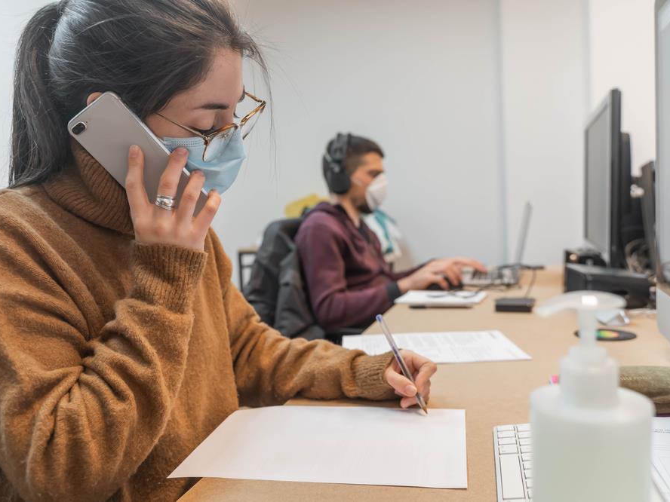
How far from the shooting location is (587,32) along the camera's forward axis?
3.23 m

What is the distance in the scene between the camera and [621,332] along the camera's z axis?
4.05 feet

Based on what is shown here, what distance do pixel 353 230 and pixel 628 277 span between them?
38.6 inches

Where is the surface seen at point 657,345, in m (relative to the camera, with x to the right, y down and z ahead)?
(0.61, 0.18, 1.12)

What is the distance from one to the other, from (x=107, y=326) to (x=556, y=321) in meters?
1.08

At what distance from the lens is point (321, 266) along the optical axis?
199cm

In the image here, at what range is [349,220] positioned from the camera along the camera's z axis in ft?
7.45

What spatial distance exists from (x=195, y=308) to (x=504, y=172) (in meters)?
2.98

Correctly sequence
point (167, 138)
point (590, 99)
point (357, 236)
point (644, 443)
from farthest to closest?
1. point (590, 99)
2. point (357, 236)
3. point (167, 138)
4. point (644, 443)

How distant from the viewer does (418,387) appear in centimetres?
82

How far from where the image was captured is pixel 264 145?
2.16 metres

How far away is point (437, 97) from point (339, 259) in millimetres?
2002

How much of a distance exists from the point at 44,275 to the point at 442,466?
1.61 feet

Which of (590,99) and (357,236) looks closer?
(357,236)

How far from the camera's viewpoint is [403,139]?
3717 millimetres

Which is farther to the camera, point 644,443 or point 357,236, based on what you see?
point 357,236

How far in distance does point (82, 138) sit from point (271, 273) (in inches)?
48.5

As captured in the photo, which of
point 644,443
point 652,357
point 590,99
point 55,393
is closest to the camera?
point 644,443

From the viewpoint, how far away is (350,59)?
3.72 m

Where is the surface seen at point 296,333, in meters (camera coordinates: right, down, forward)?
(-0.12, 0.27, 1.89)

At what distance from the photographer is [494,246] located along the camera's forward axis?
3654mm

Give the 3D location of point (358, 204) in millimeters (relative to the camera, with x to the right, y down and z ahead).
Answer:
(98, -197, 2504)
